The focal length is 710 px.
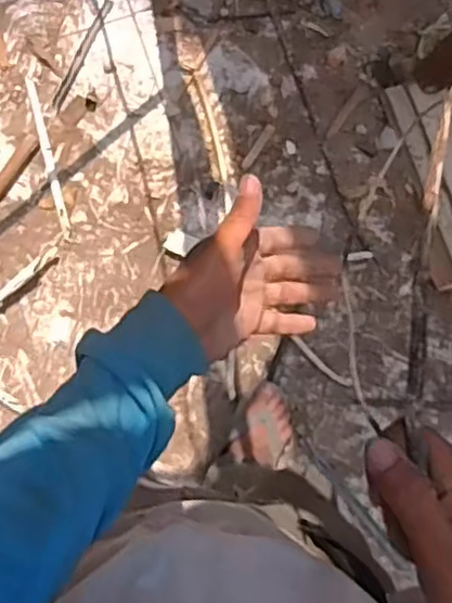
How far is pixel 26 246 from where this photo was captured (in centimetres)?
136.2

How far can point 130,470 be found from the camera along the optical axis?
467mm

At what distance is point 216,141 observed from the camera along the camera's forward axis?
139.7 cm

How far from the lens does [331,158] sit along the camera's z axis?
1415 millimetres

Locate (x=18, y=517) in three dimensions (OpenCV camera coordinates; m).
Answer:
(-0.116, 0.115, 0.417)

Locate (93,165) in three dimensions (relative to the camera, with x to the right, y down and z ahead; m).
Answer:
(-0.264, -0.271, 1.374)

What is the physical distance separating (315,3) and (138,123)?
0.447 metres

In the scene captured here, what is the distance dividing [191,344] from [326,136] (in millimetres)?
1012

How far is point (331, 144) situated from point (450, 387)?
511 millimetres

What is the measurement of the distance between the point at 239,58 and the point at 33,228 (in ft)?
1.775

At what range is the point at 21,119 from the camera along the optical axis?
135.6 cm

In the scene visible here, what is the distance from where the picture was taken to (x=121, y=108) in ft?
4.521

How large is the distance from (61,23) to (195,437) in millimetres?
856

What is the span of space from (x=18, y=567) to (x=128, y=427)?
0.096m

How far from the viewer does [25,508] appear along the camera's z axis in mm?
420

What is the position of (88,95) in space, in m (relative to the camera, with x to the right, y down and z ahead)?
(-0.278, -0.414, 1.368)

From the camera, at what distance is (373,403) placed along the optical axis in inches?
56.38

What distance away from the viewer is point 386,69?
1.417m
